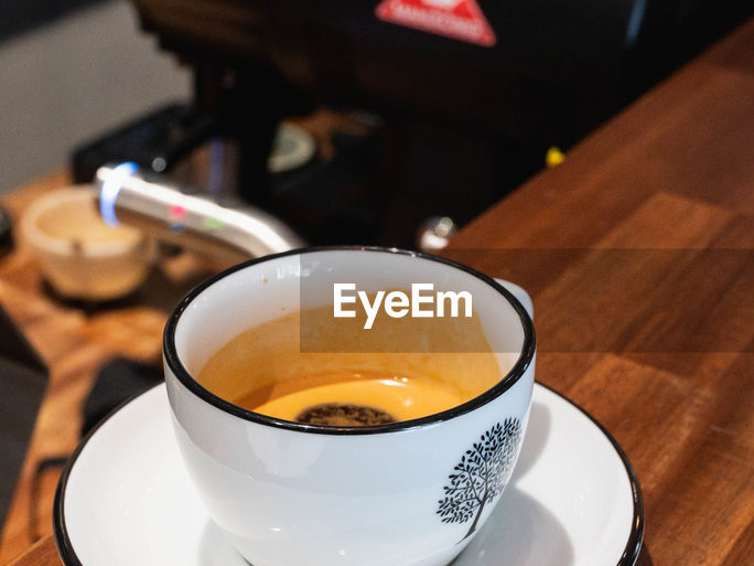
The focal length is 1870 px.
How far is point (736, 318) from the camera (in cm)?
64.5
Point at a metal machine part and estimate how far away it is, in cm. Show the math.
Location: (190, 217)
Edges: (96, 187), (299, 247)
Size in the image = sqrt((299 - 96)**2 + (247 - 187)**2) = 212 px
True size ~ 7.4 cm
Depth = focal length * true size / size in the image = 1870 * 7.4 / 212 = 65.3 cm
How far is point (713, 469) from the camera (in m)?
0.56
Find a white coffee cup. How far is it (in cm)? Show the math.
Location: (346, 471)
Edges: (167, 372), (505, 486)
Size in the image = sqrt((505 - 167)**2 + (486 - 372)**2) = 357 px
True size ~ 8.8 cm
Depth = focal length * true size / size in the image = 1870 * 8.8 / 357 = 46.1 cm
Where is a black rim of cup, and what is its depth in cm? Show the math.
Location: (361, 429)
Edges: (163, 350), (532, 344)
Size in the image = sqrt((532 - 163)**2 + (350 - 344)**2) = 369 px
True size ~ 9.2 cm
Depth = focal length * true size / size in the image = 1870 * 9.2 / 369 = 46.6 cm
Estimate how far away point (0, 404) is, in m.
0.83
